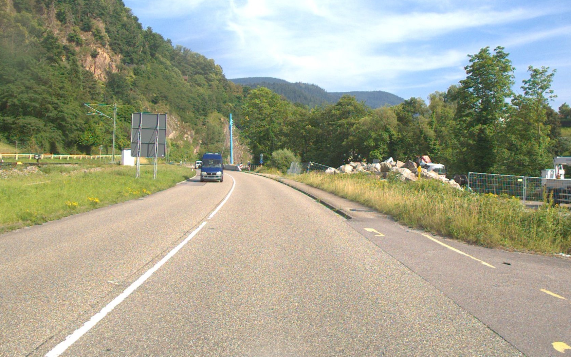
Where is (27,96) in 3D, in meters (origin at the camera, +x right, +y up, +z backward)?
(-36.02, 10.82, -76.53)

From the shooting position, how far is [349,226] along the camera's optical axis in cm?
1444

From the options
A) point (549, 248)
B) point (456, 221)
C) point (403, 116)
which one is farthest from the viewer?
point (403, 116)

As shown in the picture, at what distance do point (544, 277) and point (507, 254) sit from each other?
85.1 inches

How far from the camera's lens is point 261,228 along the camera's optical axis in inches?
546

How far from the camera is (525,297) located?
6.93m

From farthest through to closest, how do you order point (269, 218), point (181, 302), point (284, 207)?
point (284, 207) > point (269, 218) > point (181, 302)

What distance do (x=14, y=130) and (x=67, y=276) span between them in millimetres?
79965

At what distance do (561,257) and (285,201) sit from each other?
13.9 metres

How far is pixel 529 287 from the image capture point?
7.69 m

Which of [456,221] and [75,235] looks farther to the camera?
[456,221]

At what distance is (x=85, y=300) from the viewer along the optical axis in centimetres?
639

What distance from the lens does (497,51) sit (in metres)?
57.7

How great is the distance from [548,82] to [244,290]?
164ft

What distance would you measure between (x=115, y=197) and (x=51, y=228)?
974 centimetres

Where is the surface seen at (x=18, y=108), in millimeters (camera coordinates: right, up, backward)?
(-37026, 9193, -75966)

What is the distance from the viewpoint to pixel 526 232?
12.5 metres

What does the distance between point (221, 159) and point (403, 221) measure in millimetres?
35955

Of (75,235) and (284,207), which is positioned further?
(284,207)

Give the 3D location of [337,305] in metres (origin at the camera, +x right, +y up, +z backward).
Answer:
(0.59, -1.36, -6.19)

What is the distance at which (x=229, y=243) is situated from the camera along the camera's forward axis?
11265mm

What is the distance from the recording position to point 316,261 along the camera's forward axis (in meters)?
9.09

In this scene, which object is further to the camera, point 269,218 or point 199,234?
point 269,218
